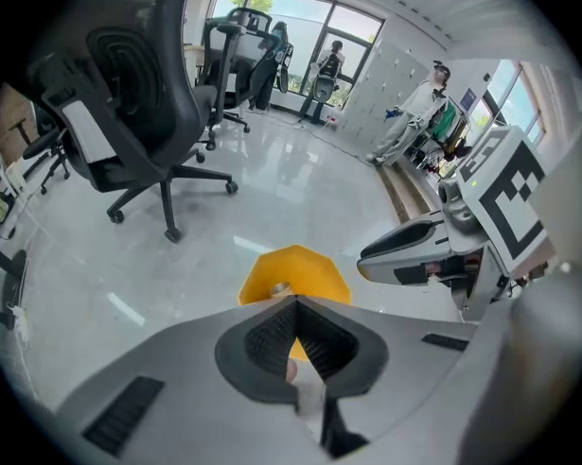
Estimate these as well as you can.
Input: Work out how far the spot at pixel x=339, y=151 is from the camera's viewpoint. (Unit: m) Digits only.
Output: 1.668
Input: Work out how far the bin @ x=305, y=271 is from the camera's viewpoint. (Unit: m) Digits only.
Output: 0.386
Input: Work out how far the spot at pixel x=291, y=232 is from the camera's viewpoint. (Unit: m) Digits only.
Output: 0.712
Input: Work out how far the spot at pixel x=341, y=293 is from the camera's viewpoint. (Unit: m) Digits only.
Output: 0.310
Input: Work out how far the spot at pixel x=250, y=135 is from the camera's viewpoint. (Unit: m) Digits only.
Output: 1.268
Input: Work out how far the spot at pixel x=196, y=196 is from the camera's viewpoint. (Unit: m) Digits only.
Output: 0.673
